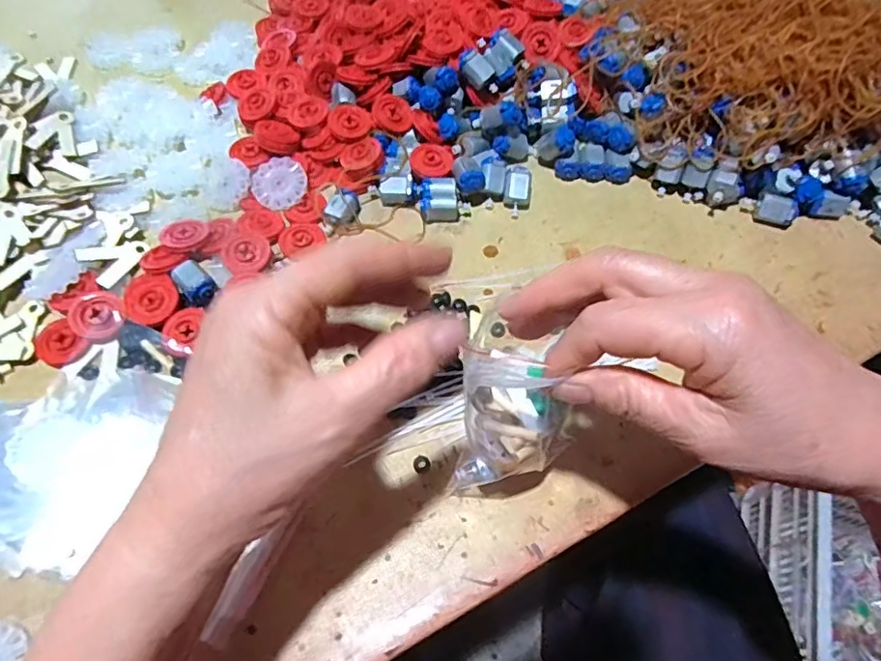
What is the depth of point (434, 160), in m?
0.430
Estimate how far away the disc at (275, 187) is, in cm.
42.0
